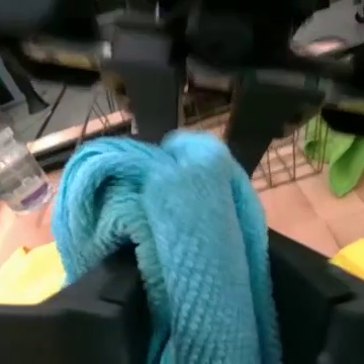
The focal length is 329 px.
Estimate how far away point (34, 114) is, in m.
3.848
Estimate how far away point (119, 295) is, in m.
0.061
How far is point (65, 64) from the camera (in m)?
0.141
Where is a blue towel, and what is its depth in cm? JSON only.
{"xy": [192, 238], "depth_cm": 7.3}
